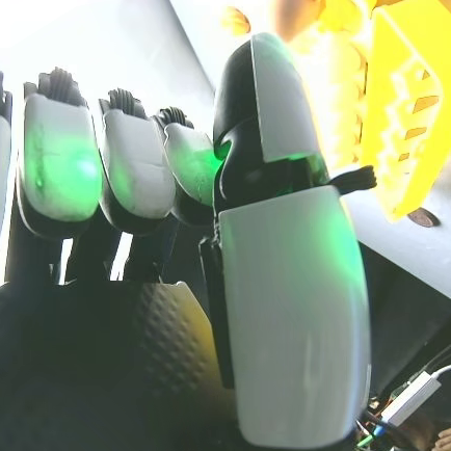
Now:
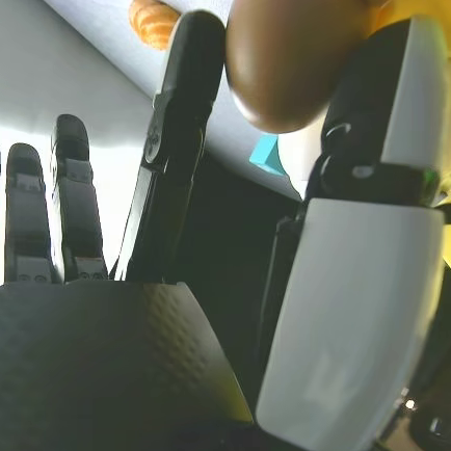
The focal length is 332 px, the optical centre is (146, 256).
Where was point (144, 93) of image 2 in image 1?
[210, 83]
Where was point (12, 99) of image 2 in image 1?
[139, 54]
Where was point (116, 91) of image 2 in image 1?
[194, 75]
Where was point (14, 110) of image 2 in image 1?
[137, 61]
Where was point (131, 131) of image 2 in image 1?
[195, 104]
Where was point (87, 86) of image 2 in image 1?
[179, 64]
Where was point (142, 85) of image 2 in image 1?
[210, 75]
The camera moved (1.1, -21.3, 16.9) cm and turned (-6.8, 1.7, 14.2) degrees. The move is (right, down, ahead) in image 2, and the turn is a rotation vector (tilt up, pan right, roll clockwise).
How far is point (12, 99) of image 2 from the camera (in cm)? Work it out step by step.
In image 1: (139, 54)
Lens distortion: too large to triangulate
Depth ≈ 29.1 cm
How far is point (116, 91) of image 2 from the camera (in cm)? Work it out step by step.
In image 1: (194, 75)
Lens distortion: too large to triangulate
Depth ≈ 37.1 cm
